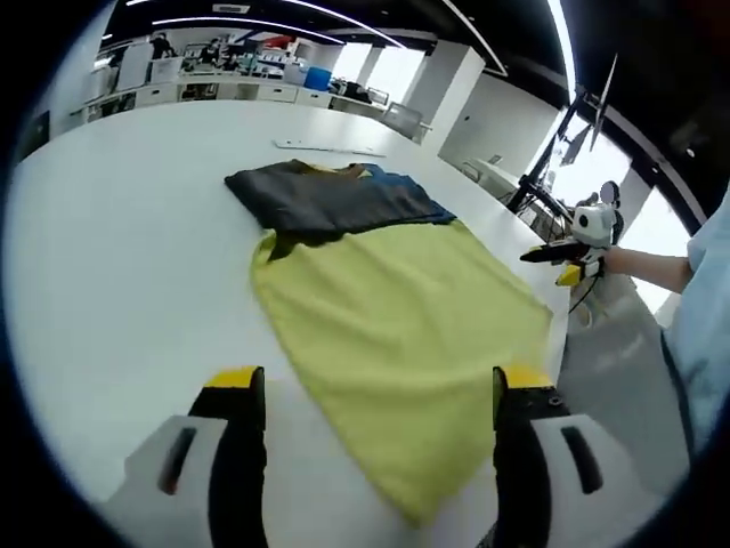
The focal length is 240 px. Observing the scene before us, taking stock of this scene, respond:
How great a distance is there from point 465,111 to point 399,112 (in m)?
2.667

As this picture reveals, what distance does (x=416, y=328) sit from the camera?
19.9 centimetres

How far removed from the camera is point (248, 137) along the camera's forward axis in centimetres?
37.6

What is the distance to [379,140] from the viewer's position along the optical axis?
70.5cm

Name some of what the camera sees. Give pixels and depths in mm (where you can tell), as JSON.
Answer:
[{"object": "thin white strip", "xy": [325, 147], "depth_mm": 457}, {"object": "white table", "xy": [103, 263]}]

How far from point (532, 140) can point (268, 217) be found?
512.3cm

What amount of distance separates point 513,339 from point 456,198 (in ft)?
1.326

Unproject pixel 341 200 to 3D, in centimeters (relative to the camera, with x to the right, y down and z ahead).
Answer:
(-4.3, -8.3, 28.6)

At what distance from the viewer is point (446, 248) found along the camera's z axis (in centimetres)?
32.4

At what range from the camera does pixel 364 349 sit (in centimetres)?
16.5

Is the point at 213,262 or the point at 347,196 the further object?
the point at 347,196

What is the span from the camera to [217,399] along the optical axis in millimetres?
70

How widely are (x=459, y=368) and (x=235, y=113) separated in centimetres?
75.9

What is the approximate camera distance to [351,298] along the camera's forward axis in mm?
194

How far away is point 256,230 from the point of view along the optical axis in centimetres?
21.0

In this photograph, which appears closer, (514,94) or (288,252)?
(288,252)

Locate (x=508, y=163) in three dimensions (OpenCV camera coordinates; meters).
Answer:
(2.616, -2.070, 3.951)

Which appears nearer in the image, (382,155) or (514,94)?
(382,155)
